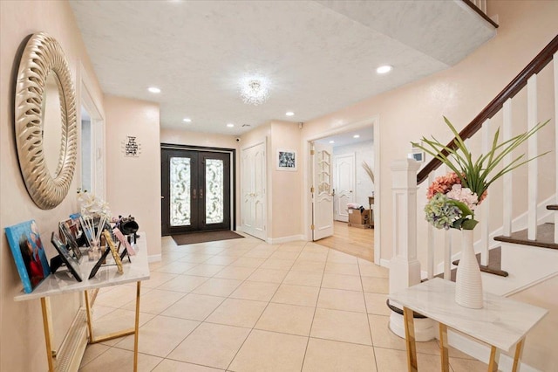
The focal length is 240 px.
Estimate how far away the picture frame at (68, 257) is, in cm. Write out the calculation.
Endpoints: (50, 237), (82, 280)
Physical size ~ 24.1 cm
Size in pixels = sqrt((82 - 50)**2 + (280 - 237)**2) = 54 px
Distance = focal length * physical size / size in pixels = 240 * 24.1 / 54 = 107.1 cm
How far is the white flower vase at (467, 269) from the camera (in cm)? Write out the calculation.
Endpoints: (469, 230), (469, 308)
Physical size ~ 37.7 cm
Size in pixels = 308 - 230 = 78 px
Distance = focal length * physical size / size in pixels = 240 * 37.7 / 78 = 116.0 cm
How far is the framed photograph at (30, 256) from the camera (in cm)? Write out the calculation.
Endpoints: (12, 225), (34, 289)
Physical size ~ 26.9 cm
Size in pixels = sqrt((34 - 12)**2 + (289 - 225)**2) = 68 px
Distance = focal length * physical size / size in pixels = 240 * 26.9 / 68 = 94.9 cm
